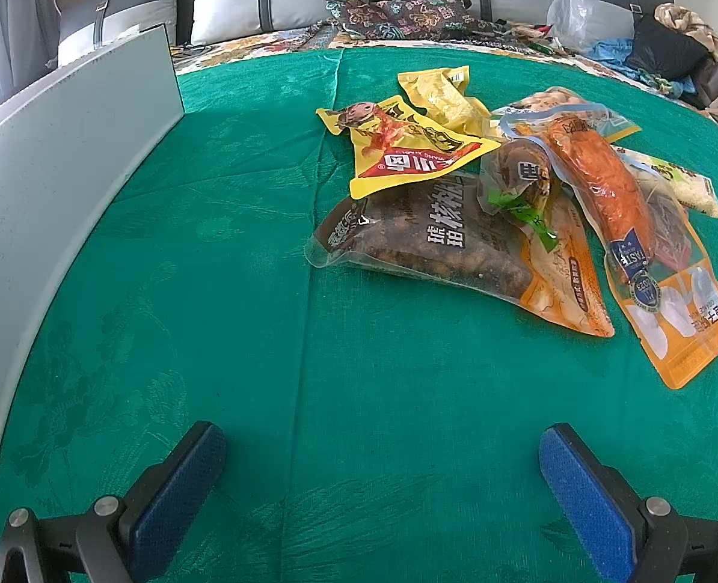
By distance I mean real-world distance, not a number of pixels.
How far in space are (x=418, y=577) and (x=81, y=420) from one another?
0.448 ft

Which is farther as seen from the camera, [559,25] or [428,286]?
[559,25]

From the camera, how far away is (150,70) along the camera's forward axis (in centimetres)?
22.6

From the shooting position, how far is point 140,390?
12.1 centimetres

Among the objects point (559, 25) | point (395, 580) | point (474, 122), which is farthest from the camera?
point (559, 25)

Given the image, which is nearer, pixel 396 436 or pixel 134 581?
pixel 134 581

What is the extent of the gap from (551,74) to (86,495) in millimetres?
572

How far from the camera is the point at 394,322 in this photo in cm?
13.7

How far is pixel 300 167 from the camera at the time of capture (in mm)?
211

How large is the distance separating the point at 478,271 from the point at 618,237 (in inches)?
3.31

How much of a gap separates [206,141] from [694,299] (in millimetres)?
332

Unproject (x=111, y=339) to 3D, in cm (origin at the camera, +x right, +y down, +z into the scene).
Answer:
(-11.0, 1.9, 13.7)

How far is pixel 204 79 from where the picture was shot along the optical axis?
38.4 centimetres

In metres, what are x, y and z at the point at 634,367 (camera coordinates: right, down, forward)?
(0.111, 0.029, 0.117)

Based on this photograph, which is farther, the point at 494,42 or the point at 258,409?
the point at 494,42

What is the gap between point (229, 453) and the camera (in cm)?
10.6

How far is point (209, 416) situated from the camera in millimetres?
115

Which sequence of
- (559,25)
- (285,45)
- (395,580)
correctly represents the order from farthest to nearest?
(559,25) → (285,45) → (395,580)

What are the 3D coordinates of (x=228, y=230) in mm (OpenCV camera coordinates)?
(-65, -31, 177)

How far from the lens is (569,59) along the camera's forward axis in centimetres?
76.1

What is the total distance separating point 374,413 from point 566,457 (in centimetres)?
6.1

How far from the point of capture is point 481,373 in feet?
0.397

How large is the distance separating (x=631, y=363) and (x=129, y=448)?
7.70 inches
